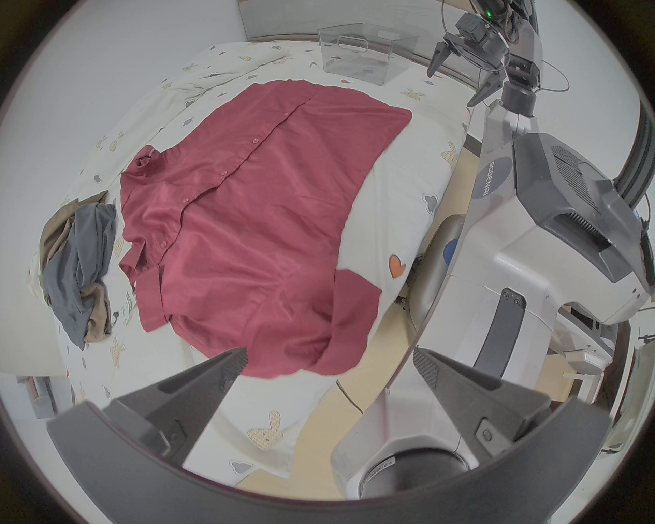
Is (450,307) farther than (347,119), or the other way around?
(347,119)

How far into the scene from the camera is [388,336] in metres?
0.560

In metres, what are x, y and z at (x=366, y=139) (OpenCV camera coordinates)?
(0.075, -0.235, 0.293)

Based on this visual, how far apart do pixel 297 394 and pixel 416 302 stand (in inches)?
12.14

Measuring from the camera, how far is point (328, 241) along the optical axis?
0.224m

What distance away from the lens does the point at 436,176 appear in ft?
0.935

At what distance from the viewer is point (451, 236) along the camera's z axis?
0.384m

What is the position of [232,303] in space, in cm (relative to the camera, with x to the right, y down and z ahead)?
(-12.9, 5.5, 21.9)

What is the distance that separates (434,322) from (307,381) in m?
0.175

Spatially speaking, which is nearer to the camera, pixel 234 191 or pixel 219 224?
pixel 219 224

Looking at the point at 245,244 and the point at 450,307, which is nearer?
the point at 450,307

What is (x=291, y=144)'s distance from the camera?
0.295m

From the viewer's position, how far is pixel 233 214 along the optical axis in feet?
0.832

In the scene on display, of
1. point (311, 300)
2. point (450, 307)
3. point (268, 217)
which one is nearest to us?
point (450, 307)

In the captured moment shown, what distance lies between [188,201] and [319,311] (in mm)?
277

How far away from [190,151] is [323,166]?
32.7 centimetres

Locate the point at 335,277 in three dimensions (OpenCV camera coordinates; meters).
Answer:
(0.008, 0.016, 0.190)

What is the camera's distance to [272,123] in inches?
12.29

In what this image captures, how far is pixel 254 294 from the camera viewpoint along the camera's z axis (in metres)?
0.218

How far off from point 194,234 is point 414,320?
46.6 cm

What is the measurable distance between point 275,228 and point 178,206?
18.2 centimetres

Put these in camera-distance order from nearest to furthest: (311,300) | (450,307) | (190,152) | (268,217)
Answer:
(450,307) → (311,300) → (268,217) → (190,152)

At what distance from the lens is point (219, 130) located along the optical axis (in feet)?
1.040
